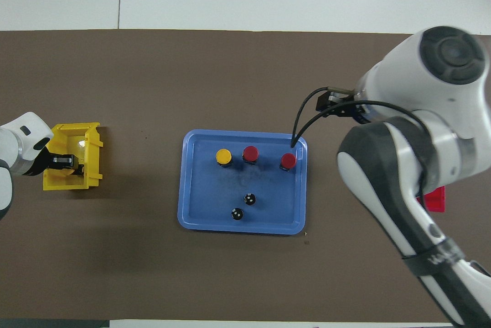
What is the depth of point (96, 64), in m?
0.885
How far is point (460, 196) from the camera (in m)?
0.845
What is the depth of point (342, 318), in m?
0.812
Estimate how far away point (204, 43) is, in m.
0.891
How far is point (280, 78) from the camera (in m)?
0.887
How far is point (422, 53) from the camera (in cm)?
33.3
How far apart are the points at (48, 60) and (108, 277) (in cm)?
63.1
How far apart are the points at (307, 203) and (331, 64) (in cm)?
40.0
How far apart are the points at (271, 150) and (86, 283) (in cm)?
59.9
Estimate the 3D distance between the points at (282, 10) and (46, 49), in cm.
68.9
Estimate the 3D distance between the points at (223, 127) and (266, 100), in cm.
14.6
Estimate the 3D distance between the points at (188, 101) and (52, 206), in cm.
46.4
